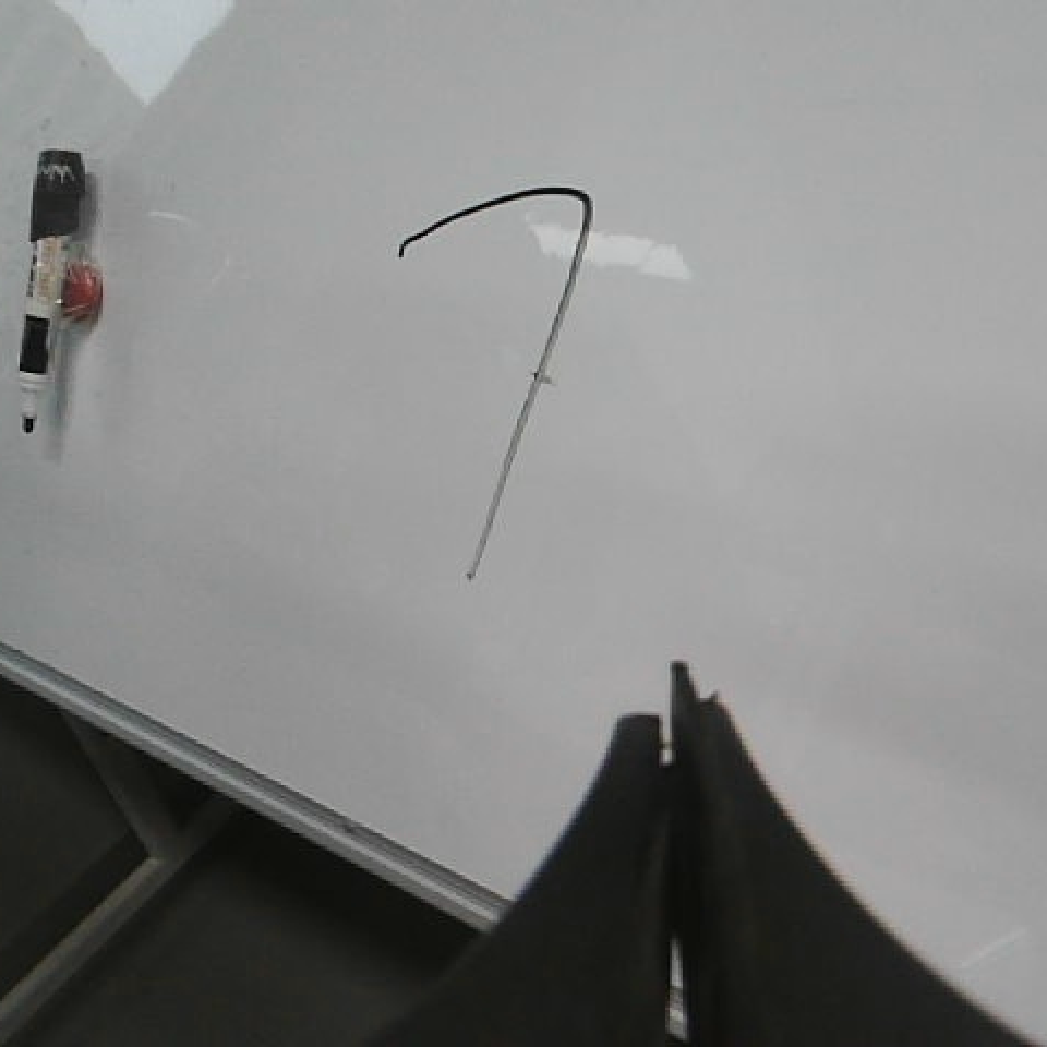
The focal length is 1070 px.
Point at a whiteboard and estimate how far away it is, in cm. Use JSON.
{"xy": [1006, 568], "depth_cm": 34.5}
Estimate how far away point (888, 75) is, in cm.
36.4
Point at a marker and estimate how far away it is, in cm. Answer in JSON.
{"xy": [57, 197], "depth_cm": 53.2}
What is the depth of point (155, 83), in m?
0.510
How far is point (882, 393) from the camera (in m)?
0.364
